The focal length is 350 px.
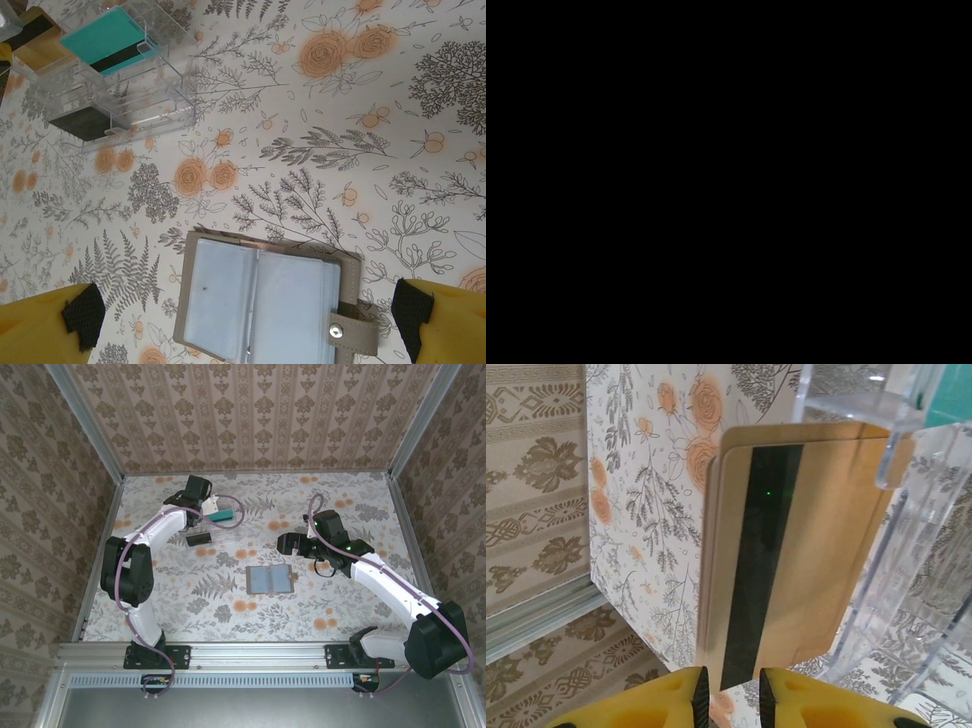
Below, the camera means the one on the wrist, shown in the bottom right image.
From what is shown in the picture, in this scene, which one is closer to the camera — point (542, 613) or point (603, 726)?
point (603, 726)

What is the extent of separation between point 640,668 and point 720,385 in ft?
1.32

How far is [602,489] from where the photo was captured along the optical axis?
365 millimetres

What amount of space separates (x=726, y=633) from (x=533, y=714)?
0.42 metres

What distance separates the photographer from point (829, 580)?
0.358ft

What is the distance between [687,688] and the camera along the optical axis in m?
0.08

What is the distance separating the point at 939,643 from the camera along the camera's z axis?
0.18m

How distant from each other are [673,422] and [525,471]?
0.684 feet

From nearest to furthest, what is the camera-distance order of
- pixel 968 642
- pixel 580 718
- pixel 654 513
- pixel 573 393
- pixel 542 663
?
pixel 580 718, pixel 968 642, pixel 654 513, pixel 573 393, pixel 542 663

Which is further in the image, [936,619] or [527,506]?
[527,506]

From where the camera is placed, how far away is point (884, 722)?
62mm

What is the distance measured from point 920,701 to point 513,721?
432 mm

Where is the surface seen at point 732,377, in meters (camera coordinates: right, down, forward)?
(0.002, -0.097, 0.205)

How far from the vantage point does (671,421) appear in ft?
0.83

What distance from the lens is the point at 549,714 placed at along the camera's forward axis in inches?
16.37

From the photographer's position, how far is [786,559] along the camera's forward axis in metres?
0.10

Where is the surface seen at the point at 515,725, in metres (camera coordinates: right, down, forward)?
(-0.248, 0.210, 0.399)

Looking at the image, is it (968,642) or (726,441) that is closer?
(726,441)

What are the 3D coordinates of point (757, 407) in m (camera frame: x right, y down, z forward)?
(0.016, -0.079, 0.201)

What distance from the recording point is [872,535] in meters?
0.10

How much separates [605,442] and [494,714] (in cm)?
34.2

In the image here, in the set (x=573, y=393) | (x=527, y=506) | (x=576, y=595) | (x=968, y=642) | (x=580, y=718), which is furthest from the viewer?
(x=576, y=595)

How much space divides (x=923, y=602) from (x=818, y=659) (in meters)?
0.09
